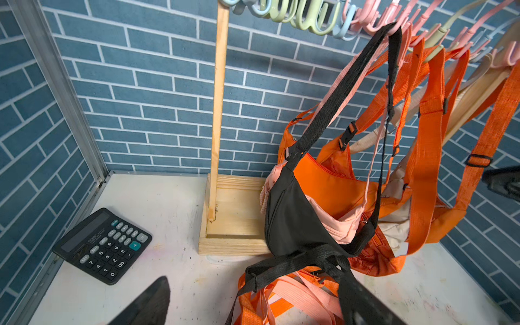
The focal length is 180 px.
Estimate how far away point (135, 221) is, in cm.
48.1
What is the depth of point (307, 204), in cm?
38.6
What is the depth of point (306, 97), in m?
0.562
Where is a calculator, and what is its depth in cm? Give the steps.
Pixel: (102, 246)
Edge pixels: (74, 228), (134, 262)
Size in the image = sqrt((134 - 74)^2 + (262 - 228)^2) = 69 px
Real size: about 15.0 cm
Depth = focal length * real size / size in the image = 180 * 15.0 / 69 = 39.1 cm
